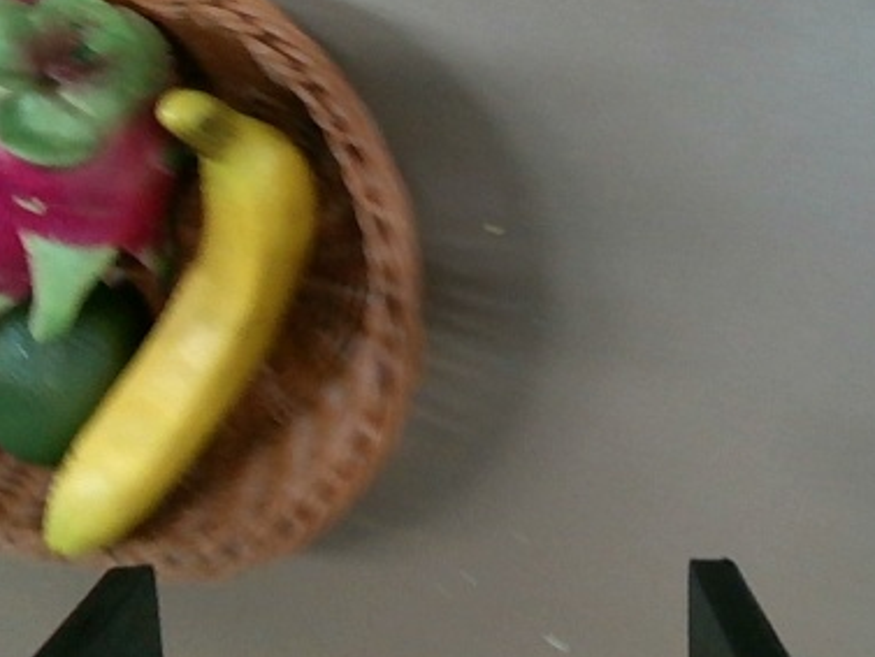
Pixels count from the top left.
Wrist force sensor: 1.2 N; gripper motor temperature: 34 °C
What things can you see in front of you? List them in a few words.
Basket, banana, dragon fruit, dark green fruit
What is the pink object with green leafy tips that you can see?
It is a dragon fruit.
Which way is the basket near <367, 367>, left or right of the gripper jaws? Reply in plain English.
Left, that's it.
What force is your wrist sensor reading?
1.2 N
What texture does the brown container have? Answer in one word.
Woven
